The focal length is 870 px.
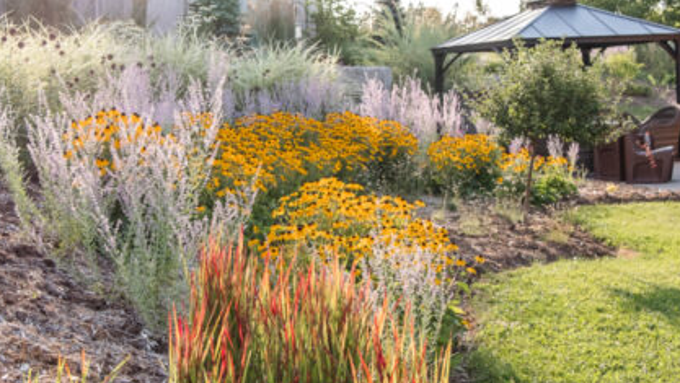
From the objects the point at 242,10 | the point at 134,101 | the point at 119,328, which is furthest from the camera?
the point at 242,10

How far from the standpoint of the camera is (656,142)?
1191 cm

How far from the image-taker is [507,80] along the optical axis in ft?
24.5

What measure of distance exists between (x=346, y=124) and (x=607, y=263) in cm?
237

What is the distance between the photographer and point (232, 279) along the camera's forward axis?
331 centimetres

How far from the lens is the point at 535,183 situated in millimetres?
8313

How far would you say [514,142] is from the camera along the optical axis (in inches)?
340

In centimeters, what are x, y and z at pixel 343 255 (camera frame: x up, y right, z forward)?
(-33, 1, 458)

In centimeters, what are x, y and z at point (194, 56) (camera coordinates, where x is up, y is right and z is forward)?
(132, -142, 833)

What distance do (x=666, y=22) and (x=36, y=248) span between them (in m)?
22.1

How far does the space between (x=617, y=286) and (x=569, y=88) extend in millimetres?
2179

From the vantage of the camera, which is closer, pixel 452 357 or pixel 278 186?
pixel 452 357

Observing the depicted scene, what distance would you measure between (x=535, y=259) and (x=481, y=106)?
1.92 m

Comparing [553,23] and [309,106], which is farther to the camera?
[553,23]

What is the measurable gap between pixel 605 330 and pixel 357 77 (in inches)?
366

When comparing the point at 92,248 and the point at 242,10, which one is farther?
the point at 242,10

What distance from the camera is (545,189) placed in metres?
8.25

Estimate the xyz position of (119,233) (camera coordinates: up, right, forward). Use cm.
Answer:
(-24, -123, 482)

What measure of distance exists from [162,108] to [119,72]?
1.01m

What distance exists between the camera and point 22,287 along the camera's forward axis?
12.6 ft

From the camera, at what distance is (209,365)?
3114 mm

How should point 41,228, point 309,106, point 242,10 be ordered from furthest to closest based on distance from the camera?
point 242,10 → point 309,106 → point 41,228

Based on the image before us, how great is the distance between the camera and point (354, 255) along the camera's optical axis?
4.36 meters
